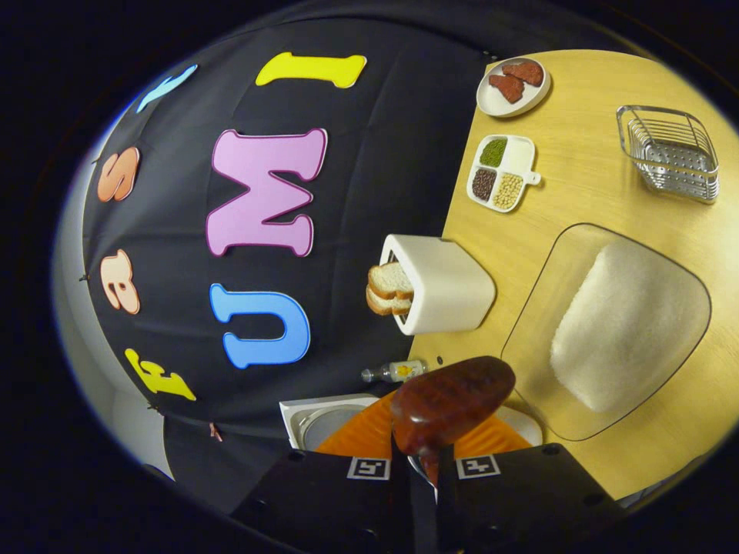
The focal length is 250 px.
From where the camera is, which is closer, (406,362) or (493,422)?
(493,422)

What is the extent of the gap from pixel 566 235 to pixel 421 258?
0.763ft

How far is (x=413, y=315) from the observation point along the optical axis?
374 millimetres

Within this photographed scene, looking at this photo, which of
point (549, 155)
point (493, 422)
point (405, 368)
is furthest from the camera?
point (405, 368)

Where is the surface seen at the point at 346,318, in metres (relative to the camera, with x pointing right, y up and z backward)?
(-0.072, -0.136, -0.720)

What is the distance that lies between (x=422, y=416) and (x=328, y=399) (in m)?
0.43

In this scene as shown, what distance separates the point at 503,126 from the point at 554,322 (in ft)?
1.34

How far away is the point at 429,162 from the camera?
1.882ft

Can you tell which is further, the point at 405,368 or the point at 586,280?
the point at 405,368

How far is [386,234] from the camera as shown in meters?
0.64

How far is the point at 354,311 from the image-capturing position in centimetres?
71.7

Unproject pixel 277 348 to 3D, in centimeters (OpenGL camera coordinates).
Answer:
(-29.6, -24.6, -70.4)

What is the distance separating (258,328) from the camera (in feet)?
2.21

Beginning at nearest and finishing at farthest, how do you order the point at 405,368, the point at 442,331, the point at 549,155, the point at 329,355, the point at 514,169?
1. the point at 549,155
2. the point at 514,169
3. the point at 442,331
4. the point at 405,368
5. the point at 329,355

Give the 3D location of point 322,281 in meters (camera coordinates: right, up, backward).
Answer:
(-0.127, -0.012, -0.663)

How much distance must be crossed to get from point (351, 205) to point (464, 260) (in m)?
0.33

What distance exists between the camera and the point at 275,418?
77.5 centimetres

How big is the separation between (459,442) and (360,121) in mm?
674

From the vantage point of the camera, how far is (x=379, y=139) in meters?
0.53

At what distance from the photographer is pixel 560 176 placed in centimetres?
23.9

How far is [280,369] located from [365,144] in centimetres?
79.7

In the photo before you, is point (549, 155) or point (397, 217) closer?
point (549, 155)

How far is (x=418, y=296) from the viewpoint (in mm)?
359
